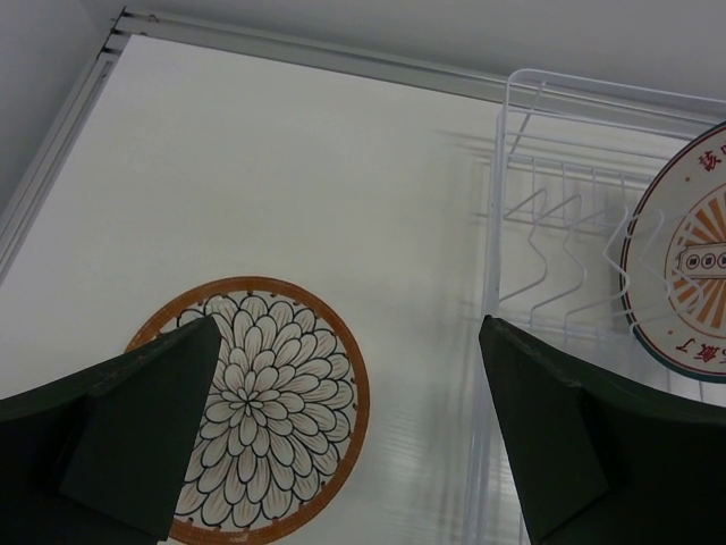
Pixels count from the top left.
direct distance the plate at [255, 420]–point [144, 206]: 9 in
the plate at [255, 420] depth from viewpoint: 14 in
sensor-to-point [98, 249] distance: 17 in
